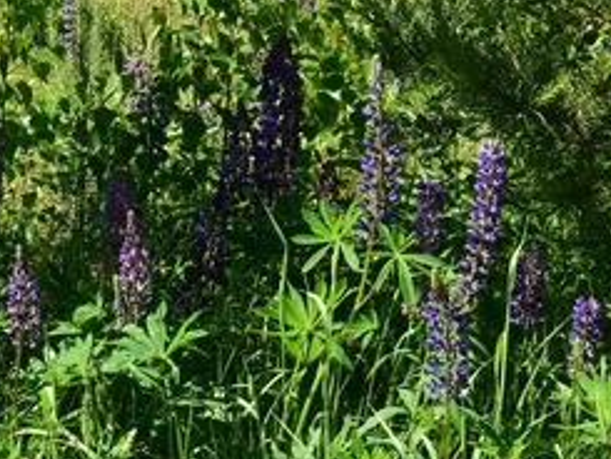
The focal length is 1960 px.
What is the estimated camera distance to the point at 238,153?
14.4 feet

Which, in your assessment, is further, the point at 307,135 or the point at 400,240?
the point at 307,135

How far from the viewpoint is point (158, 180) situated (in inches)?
192

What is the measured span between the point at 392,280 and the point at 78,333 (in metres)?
0.83

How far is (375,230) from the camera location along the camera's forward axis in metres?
3.95

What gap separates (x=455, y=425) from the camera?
378cm

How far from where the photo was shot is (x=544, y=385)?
4.11 meters

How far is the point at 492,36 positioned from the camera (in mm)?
4452

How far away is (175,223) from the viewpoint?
4934 millimetres

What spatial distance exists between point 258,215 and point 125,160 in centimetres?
49

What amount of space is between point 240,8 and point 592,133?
46.0 inches

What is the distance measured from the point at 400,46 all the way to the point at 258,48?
707mm

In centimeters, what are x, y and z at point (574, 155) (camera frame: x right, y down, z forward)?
(60, -16, 441)

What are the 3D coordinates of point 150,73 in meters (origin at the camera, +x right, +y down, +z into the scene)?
(-0.40, -0.40, 5.04)

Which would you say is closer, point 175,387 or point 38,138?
point 175,387

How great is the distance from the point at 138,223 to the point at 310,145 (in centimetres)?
117

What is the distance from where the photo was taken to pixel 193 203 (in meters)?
4.90

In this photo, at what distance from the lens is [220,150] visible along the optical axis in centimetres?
506

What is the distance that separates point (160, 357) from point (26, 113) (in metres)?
1.87

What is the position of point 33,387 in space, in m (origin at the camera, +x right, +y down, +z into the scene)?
(-0.55, 0.32, 3.92)

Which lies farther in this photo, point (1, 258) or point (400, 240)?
point (1, 258)
